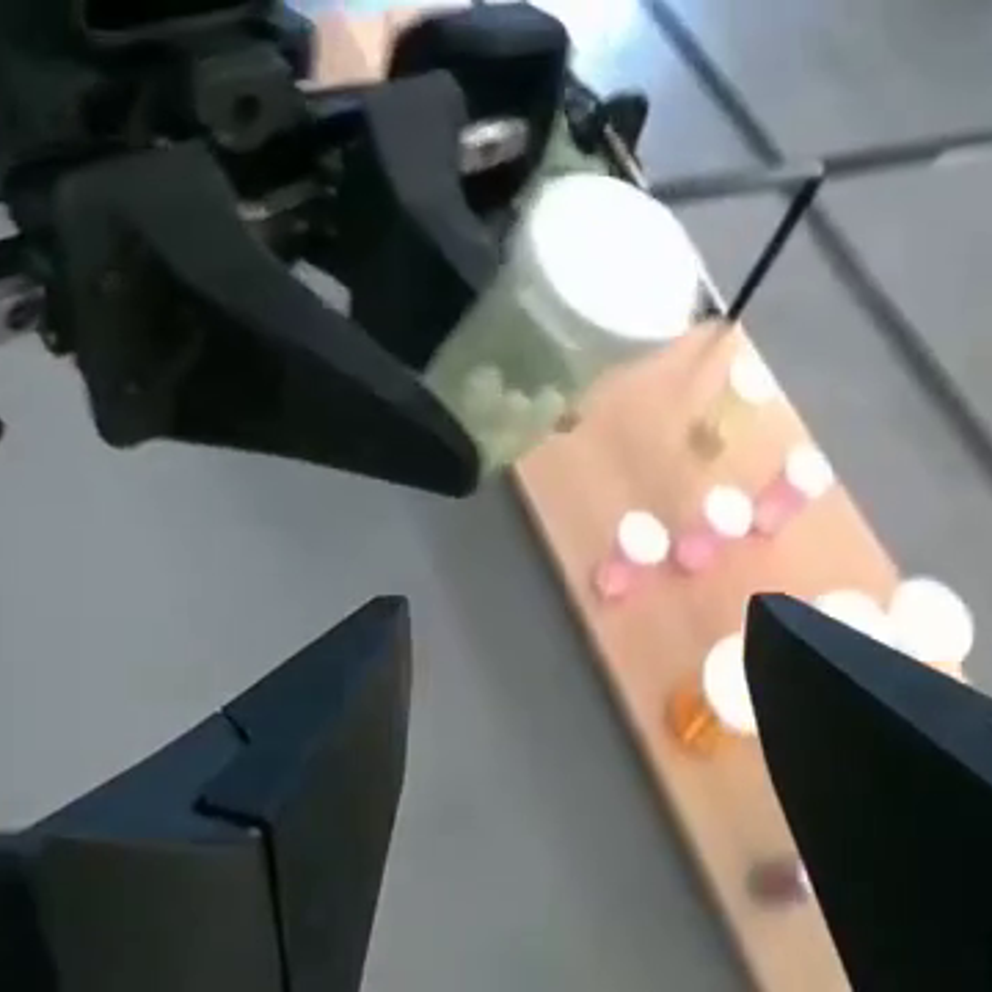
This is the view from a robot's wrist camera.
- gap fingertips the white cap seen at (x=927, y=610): 40.9 cm
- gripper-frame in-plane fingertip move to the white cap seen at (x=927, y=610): 20.5 cm right; 16.1 cm down
